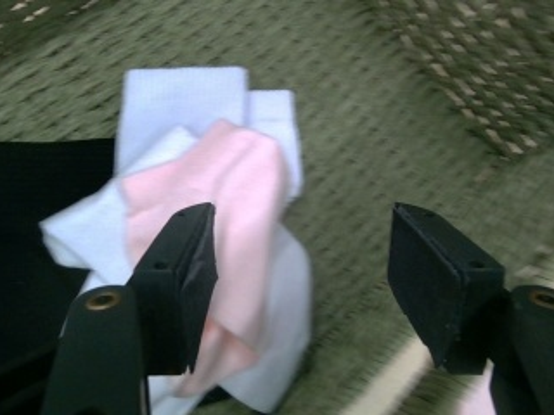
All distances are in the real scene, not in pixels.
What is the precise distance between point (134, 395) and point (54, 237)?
6.09 inches

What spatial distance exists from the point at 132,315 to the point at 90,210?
132 millimetres

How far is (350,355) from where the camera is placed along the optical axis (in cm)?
17.6

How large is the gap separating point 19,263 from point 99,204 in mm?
47

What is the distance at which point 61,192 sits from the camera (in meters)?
0.193

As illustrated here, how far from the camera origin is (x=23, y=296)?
0.569 feet

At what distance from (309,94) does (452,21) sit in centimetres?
9.4

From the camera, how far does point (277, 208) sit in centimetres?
17.2

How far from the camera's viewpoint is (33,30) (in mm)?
211

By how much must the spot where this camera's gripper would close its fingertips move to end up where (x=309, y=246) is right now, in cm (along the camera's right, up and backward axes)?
(1.2, -1.6, -11.0)

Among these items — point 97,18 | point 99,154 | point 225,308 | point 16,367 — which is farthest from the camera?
point 97,18

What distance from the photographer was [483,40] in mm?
217

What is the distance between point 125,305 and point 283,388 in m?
0.141

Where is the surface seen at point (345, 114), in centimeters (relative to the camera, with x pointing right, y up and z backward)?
(4.4, 6.0, -24.5)

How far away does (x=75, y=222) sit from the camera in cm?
17.6

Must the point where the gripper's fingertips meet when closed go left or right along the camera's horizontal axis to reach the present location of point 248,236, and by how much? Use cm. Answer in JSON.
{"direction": "left", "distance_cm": 1.9}

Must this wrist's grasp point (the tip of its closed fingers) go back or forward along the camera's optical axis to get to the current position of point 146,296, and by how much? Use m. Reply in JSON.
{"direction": "back", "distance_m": 0.042}

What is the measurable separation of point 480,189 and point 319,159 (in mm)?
109

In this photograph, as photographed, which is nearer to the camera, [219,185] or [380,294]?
[219,185]

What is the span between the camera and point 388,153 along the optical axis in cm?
24.6

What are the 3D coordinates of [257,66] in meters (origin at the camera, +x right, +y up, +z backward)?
(-0.013, 0.090, -0.240)

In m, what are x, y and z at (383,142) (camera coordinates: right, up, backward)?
(0.069, 0.043, -0.248)

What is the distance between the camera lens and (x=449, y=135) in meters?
0.258

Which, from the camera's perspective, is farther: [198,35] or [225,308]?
[198,35]

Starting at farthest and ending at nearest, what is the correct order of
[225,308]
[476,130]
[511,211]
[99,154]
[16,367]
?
[476,130]
[99,154]
[511,211]
[225,308]
[16,367]

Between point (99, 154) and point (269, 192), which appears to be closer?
point (269, 192)

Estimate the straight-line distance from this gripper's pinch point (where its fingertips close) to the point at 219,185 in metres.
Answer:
0.067
